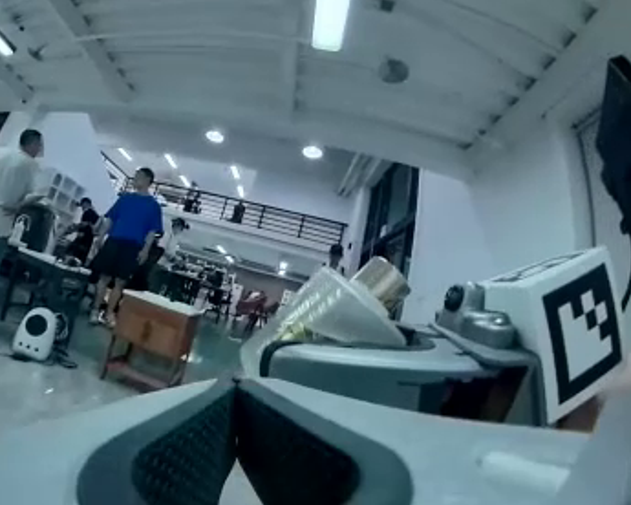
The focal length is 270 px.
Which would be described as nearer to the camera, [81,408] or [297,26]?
[81,408]

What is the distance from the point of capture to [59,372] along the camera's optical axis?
1341 millimetres

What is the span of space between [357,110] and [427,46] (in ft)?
3.022

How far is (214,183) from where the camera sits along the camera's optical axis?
16.144ft

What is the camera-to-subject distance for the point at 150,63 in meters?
1.995

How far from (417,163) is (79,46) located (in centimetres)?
341.8

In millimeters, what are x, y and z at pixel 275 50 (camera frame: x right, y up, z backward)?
(-234, 1617, -1888)

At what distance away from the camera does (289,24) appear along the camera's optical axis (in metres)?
1.509

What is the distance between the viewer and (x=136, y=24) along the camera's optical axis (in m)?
1.531

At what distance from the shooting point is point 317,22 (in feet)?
4.359

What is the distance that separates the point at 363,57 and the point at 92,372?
3292 millimetres

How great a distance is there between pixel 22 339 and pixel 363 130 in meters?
3.489

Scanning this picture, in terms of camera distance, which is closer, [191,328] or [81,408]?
[81,408]

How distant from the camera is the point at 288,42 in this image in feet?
5.466

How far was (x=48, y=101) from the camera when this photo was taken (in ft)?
7.078

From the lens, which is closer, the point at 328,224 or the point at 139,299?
the point at 139,299

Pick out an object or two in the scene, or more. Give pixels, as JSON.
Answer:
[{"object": "container", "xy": [344, 310]}]

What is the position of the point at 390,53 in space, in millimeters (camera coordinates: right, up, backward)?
(637, 1445, -1831)
